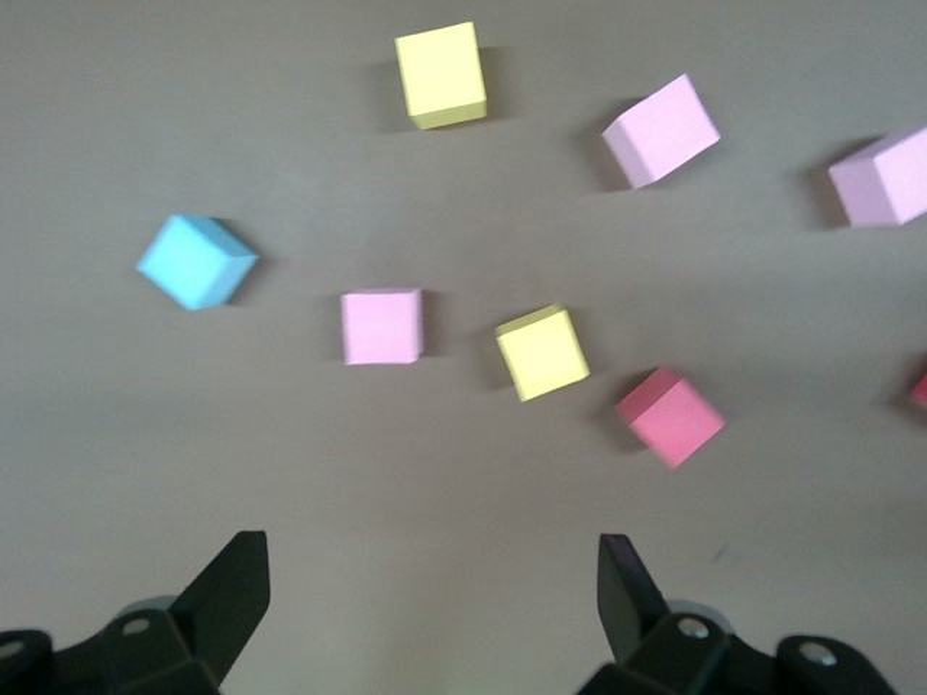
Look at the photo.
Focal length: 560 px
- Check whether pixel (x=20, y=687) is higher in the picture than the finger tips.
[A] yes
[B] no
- B
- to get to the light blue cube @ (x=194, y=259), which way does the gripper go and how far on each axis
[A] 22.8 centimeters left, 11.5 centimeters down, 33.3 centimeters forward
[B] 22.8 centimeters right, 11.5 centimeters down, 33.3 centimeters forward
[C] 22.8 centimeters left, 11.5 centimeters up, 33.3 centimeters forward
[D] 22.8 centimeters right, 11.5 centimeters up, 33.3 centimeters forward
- C
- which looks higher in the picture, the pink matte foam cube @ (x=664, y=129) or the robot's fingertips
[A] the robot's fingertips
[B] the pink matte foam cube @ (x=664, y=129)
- B
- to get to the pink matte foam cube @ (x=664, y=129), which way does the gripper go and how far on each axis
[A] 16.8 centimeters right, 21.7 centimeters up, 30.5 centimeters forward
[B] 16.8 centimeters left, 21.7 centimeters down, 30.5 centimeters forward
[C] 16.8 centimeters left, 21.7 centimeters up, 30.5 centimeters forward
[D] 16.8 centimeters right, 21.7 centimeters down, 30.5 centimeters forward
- A
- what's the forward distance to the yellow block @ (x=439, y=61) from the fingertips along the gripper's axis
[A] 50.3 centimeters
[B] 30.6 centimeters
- B
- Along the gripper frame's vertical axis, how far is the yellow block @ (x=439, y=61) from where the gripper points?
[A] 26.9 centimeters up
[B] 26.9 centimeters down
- A
